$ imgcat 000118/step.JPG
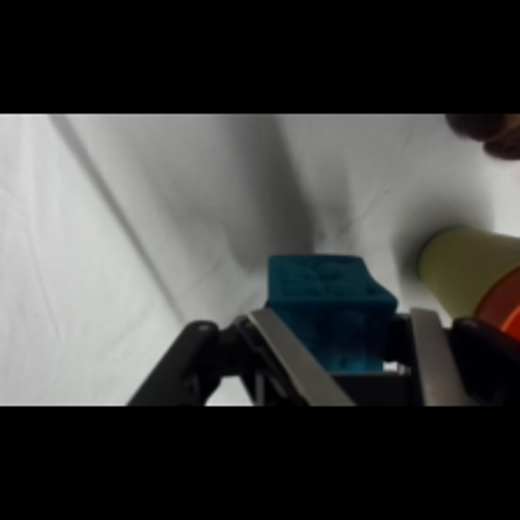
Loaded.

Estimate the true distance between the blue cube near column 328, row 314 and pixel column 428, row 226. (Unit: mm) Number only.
159
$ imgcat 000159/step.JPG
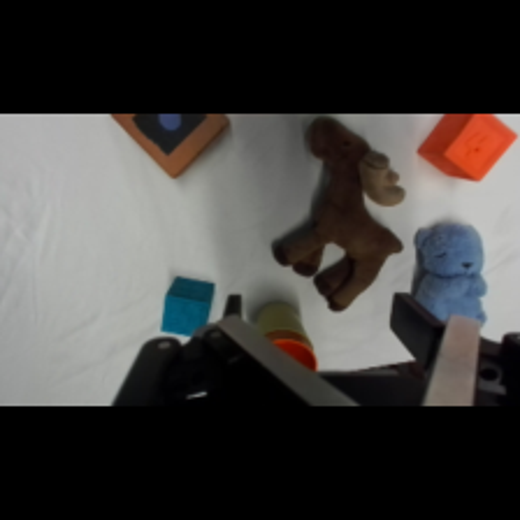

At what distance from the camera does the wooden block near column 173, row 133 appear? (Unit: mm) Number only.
292
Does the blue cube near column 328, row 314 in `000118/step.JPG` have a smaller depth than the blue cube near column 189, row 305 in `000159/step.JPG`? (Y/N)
Y.
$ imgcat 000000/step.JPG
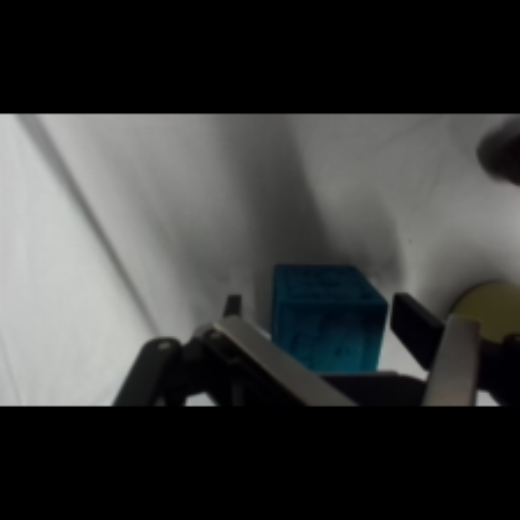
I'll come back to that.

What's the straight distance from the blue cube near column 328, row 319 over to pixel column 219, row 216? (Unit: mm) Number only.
89
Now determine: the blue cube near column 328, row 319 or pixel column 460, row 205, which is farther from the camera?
pixel column 460, row 205
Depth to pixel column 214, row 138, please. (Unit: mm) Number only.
161
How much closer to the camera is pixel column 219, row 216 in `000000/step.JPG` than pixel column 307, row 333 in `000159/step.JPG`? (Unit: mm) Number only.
260
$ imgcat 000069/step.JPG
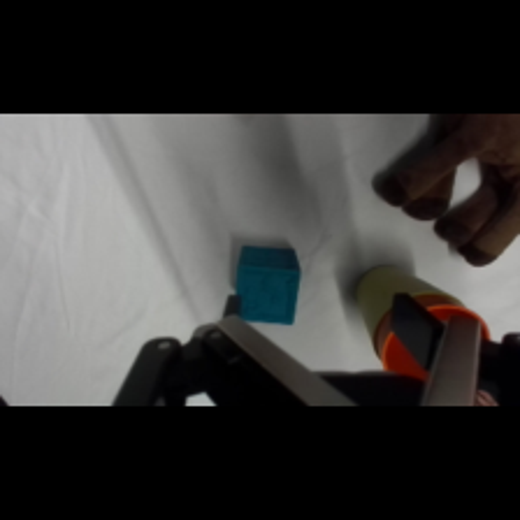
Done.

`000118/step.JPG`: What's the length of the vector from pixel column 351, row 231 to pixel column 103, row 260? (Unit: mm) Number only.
203
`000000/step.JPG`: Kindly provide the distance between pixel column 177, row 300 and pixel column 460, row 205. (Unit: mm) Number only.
193
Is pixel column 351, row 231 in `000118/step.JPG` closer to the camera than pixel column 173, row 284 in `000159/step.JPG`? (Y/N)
Y.
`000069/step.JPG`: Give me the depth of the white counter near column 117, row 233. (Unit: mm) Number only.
282
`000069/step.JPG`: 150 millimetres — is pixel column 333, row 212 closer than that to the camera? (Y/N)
N.
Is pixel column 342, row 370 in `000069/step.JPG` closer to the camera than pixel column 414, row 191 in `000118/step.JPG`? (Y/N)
N.
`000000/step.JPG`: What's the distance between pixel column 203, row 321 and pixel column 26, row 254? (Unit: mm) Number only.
120
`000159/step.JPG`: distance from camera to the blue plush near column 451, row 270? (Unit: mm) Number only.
336
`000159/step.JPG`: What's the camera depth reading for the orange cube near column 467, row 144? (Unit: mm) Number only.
292
